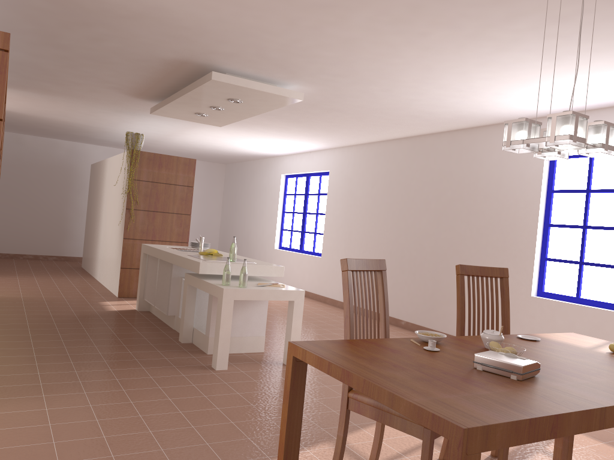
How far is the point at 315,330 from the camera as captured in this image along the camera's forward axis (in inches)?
243

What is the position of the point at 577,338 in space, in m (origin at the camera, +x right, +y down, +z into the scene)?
(1.40, 0.57, 2.76)

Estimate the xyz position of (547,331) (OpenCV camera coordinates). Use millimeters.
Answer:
(2301, 972, 5083)

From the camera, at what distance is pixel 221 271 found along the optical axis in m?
4.65

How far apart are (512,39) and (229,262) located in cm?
289

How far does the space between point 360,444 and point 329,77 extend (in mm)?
3013

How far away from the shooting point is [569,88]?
4.30 meters

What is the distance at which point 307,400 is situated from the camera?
12.0ft

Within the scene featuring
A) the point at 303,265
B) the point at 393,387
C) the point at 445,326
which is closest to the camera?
the point at 393,387

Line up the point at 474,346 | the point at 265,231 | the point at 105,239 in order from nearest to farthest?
1. the point at 474,346
2. the point at 105,239
3. the point at 265,231

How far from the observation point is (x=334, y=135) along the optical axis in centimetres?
746

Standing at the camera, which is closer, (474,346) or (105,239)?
(474,346)

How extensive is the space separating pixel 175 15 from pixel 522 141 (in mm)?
2471

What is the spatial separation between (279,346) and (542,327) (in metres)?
2.56

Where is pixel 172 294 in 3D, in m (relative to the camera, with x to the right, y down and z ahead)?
(-1.38, 0.67, 5.46)

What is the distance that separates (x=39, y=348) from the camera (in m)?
4.32

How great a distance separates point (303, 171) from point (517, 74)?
5.66 m

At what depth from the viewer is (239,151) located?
401 inches

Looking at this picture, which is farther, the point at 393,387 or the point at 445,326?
the point at 445,326

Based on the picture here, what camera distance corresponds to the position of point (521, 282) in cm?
538

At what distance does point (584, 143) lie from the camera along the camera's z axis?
1989 mm

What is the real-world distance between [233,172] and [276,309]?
223 inches

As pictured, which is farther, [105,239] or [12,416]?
[105,239]
